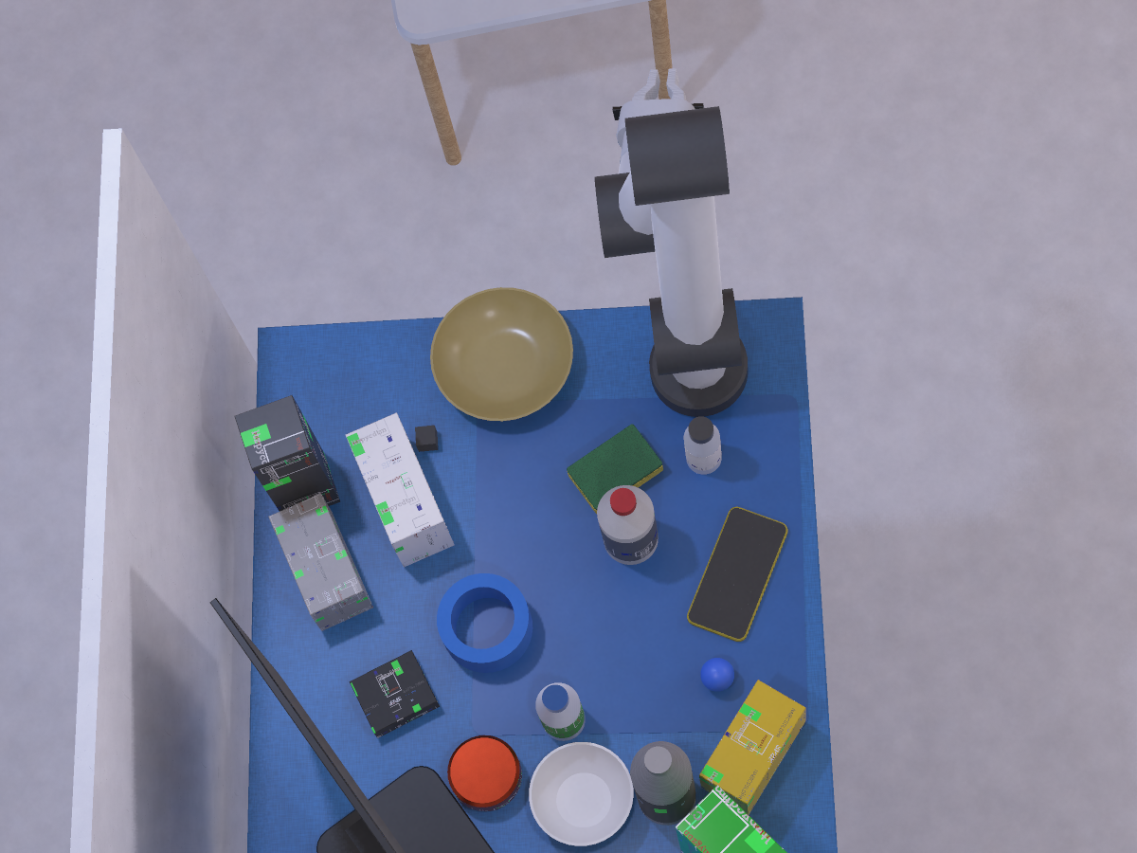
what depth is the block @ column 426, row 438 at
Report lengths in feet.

9.7 feet.

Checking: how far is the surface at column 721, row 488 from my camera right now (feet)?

9.6 feet.

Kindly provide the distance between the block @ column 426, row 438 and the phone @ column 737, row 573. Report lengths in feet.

1.4 feet.

